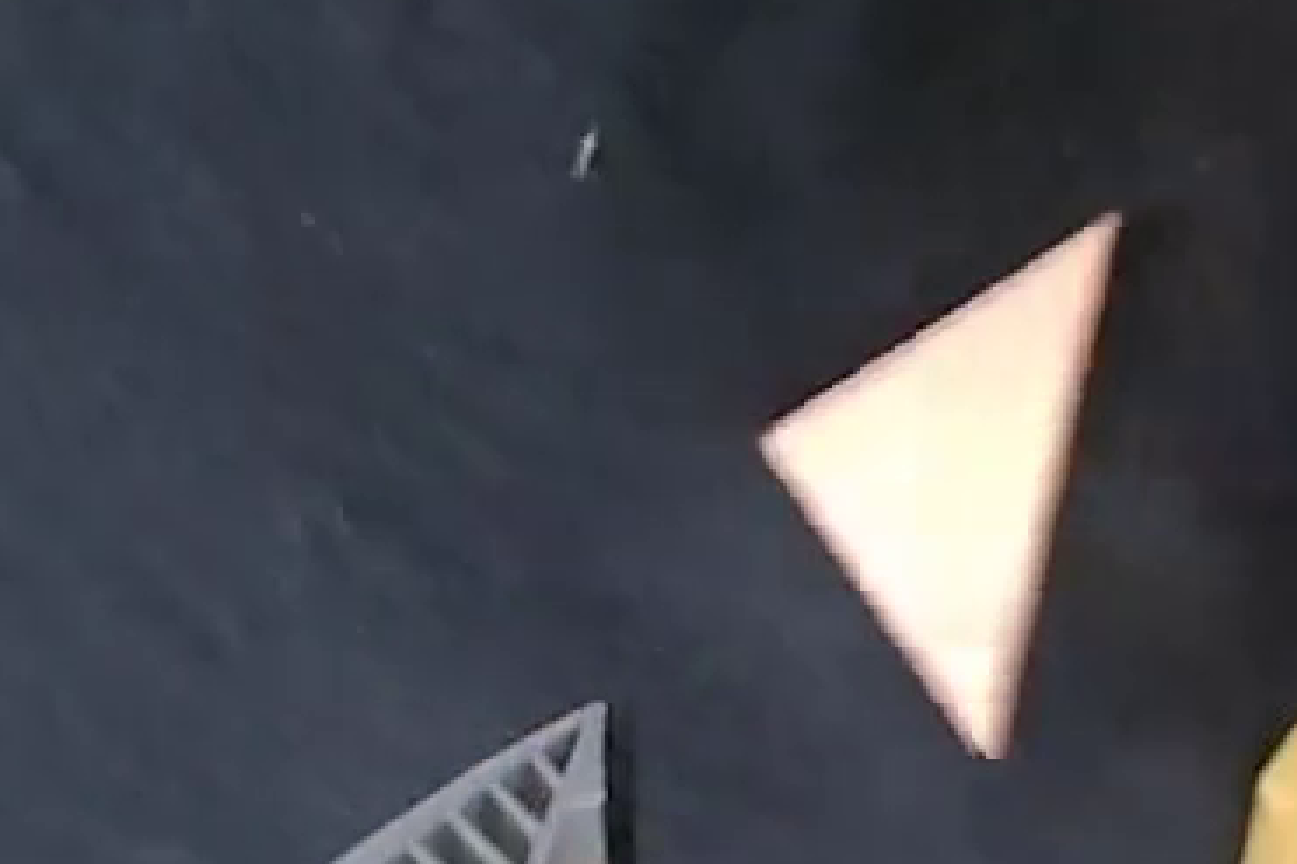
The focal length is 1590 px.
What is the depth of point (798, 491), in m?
0.146
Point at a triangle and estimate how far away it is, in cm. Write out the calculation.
Location: (942, 484)
Edges: (774, 425), (1060, 488)
Apparent size = √((1060 − 774)² + (488 − 425)²) = 293 px
Physical size ≈ 2.6 cm
Depth = focal length × physical size / apparent size = 1590 × 2.6 / 293 = 14.1 cm
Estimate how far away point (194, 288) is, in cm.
15.4
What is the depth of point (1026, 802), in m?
0.149
